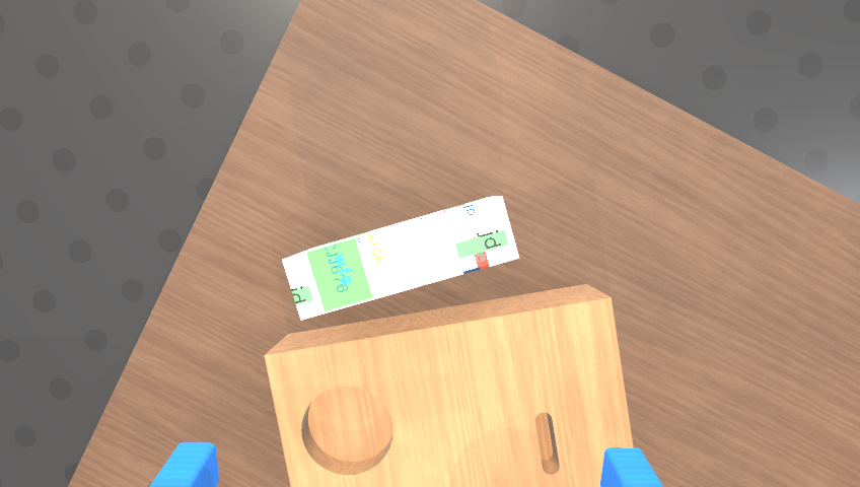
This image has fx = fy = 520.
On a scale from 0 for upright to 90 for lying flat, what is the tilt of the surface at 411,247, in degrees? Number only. 90
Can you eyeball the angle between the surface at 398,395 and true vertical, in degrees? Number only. 90
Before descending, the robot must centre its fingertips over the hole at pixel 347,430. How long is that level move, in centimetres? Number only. 2.5
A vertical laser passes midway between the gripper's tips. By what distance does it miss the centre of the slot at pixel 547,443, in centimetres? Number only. 4.3
